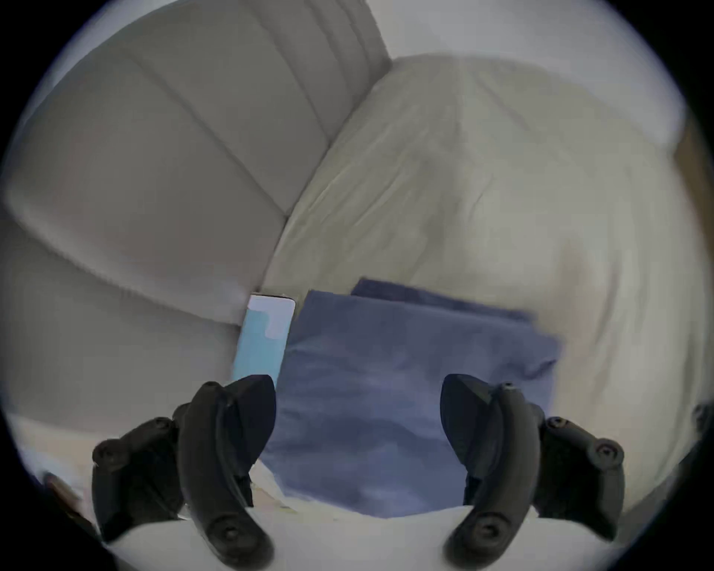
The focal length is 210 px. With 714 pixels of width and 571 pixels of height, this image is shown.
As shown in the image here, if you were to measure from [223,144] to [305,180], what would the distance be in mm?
152

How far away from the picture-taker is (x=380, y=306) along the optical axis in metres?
0.198

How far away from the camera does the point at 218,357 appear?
0.223 metres

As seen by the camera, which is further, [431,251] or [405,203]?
[405,203]

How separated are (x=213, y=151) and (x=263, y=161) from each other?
0.242ft

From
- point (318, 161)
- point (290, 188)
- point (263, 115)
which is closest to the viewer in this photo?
point (263, 115)

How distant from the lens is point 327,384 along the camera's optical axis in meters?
0.191

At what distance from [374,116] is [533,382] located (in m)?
0.501

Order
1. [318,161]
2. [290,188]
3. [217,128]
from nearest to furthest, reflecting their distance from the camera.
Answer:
1. [217,128]
2. [290,188]
3. [318,161]

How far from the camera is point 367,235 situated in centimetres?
24.3

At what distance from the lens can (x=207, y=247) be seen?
0.623 feet

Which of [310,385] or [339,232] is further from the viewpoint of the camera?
[339,232]

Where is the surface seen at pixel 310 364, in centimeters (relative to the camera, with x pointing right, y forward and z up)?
(-4.7, 20.1, -7.9)

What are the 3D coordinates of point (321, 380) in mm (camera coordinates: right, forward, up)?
(-35, 194, -93)

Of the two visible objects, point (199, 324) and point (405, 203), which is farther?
point (405, 203)

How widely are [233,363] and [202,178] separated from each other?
0.232 m

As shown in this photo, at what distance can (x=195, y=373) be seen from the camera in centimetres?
19.0

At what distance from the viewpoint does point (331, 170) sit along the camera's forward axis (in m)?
0.306

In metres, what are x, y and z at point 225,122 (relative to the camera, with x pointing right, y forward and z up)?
(-0.145, 0.155, 0.181)

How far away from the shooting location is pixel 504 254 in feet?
0.621

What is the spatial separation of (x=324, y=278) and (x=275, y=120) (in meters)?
0.228

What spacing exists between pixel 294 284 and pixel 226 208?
0.401ft

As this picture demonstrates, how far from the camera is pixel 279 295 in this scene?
248mm
